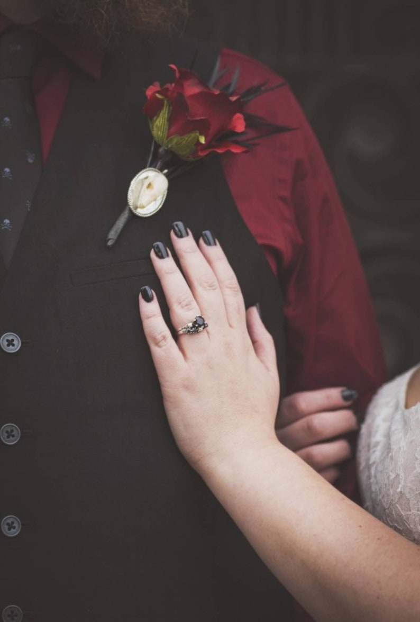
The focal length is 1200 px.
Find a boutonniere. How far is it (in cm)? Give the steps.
Location: (191, 134)
Opposite edges: (106, 244), (265, 82)
Size in the image = sqrt((265 - 106)^2 + (244 - 82)^2) = 227 px
Physical size ≈ 16.5 cm
Depth = focal length * physical size / size in the image = 1200 * 16.5 / 227 = 87.2 cm
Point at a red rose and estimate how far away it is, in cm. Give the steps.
Location: (194, 117)
Opposite edges: (146, 96), (246, 149)
Size in the image = sqrt((246 - 146)^2 + (149 - 96)^2) = 113 px
Physical size ≈ 8.2 cm
Depth = focal length * physical size / size in the image = 1200 * 8.2 / 113 = 87.1 cm
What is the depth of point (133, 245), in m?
0.87
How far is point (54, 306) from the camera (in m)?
0.84
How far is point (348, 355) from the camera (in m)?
1.03
